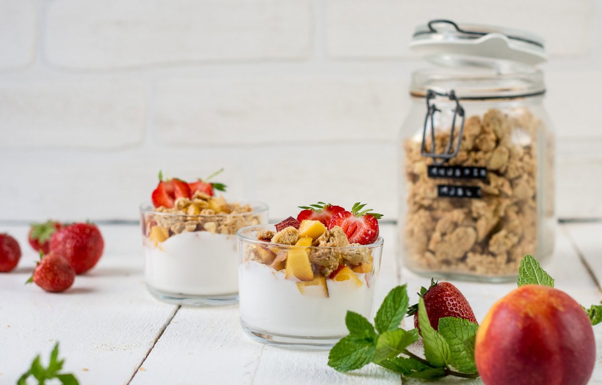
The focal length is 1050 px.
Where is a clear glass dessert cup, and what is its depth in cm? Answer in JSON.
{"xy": [301, 290], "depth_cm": 62.9}
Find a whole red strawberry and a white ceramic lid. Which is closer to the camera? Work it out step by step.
Whole red strawberry: at (442, 304), depth ≈ 63.6 cm
White ceramic lid: at (477, 45), depth ≈ 78.5 cm
Compare the depths: 63.6 < 78.5
Answer: whole red strawberry
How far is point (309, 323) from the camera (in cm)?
63.2
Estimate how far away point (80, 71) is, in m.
1.057
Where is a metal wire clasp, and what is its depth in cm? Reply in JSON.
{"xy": [430, 117], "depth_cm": 81.3}
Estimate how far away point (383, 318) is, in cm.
58.8
